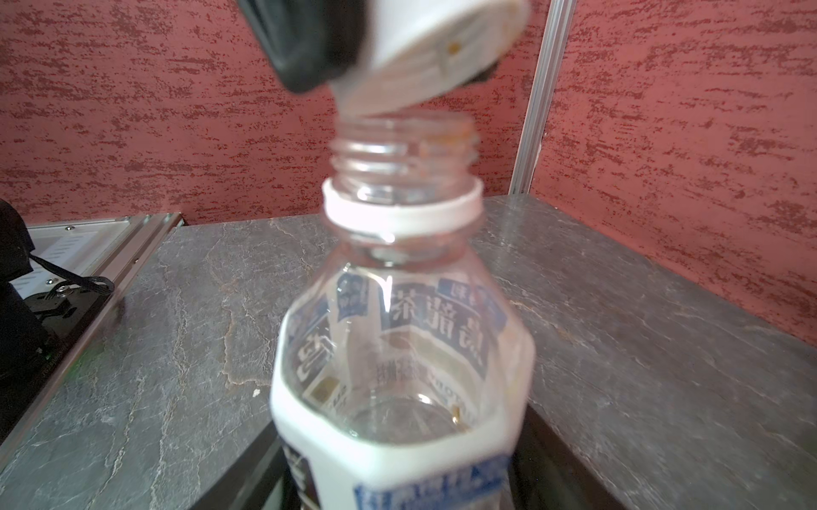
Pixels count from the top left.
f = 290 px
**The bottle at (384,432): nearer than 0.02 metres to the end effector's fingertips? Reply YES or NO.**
NO

